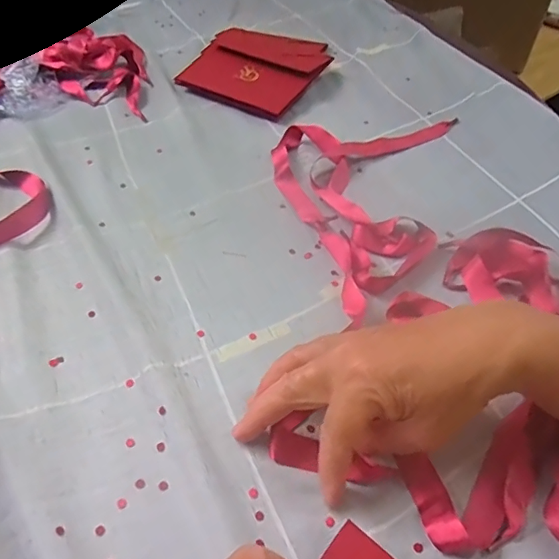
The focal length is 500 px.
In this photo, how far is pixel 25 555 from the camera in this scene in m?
0.266

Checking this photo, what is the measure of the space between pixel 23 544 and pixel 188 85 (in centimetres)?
50.8

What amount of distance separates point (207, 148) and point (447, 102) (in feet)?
0.965

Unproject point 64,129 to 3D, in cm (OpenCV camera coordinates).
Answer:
(-23.7, -16.6, 55.2)

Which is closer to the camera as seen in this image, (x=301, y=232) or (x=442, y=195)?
(x=301, y=232)

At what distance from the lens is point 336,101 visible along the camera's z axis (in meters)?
0.613

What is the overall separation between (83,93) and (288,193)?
0.298m

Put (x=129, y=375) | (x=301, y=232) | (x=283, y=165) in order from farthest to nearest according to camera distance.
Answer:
(x=283, y=165) > (x=301, y=232) > (x=129, y=375)

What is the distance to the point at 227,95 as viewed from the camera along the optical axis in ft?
1.936

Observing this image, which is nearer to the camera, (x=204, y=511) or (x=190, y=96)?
(x=204, y=511)

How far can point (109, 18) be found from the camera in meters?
0.765

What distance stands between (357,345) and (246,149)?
314mm

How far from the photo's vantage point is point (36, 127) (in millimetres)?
546

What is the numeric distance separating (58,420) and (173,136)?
330 millimetres

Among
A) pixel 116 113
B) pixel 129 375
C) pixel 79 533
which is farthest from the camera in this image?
pixel 116 113

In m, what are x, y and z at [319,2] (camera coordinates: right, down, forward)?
(0.064, -0.448, 0.810)

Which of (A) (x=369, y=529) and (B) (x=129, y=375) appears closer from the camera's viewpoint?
(A) (x=369, y=529)

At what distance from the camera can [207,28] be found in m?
0.744

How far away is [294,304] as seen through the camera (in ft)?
1.286

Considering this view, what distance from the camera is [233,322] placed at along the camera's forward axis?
380mm

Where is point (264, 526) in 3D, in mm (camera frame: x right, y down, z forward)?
(-9, 140, 285)

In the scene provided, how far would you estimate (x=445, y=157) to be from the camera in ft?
1.751

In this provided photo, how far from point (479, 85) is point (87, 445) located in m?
0.603
